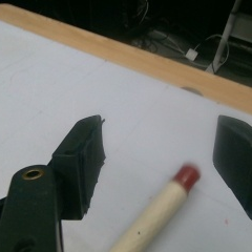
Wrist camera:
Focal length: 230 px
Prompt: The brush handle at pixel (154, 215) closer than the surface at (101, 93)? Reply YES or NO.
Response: YES.

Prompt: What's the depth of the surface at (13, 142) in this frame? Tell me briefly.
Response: 27.5 centimeters, roughly.

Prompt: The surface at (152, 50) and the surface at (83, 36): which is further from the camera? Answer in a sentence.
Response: My answer is the surface at (152, 50).

